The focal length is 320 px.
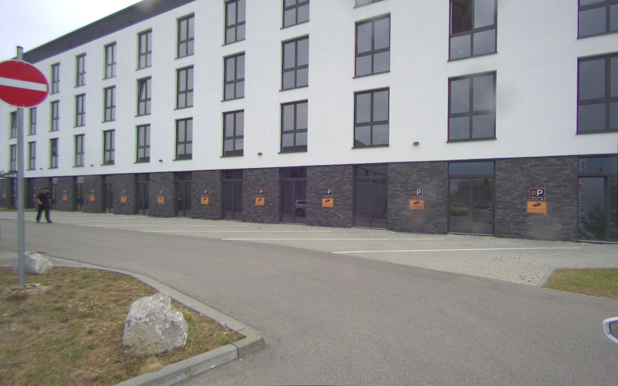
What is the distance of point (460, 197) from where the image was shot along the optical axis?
12.8 m

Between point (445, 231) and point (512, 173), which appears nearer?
point (512, 173)

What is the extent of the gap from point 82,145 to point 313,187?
2109cm

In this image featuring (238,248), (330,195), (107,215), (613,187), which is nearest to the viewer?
(238,248)

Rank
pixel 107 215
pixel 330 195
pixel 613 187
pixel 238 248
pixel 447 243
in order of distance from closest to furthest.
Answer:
1. pixel 238 248
2. pixel 447 243
3. pixel 613 187
4. pixel 330 195
5. pixel 107 215

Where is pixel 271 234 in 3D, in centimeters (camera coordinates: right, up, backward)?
(-145, -135, -1153)

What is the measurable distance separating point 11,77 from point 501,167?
13.5 meters

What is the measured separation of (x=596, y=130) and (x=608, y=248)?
13.1ft

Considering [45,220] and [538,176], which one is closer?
[538,176]

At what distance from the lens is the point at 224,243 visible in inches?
366

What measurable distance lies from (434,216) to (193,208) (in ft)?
45.6

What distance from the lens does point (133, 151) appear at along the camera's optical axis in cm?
2245

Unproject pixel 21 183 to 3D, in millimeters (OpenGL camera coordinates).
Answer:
(-27964, 1057, -30567)

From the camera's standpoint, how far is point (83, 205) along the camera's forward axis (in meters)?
25.3

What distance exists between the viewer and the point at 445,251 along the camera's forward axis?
838 cm

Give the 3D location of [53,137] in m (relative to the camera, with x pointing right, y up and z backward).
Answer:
(-22.62, 4.87, -27.85)

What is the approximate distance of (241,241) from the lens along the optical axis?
966cm

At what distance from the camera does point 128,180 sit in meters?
22.5

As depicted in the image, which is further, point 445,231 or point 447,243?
point 445,231

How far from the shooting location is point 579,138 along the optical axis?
10.9 metres

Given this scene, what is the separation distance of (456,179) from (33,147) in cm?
3634

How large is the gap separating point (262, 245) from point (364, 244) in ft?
9.68

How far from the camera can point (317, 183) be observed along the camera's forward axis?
1558cm
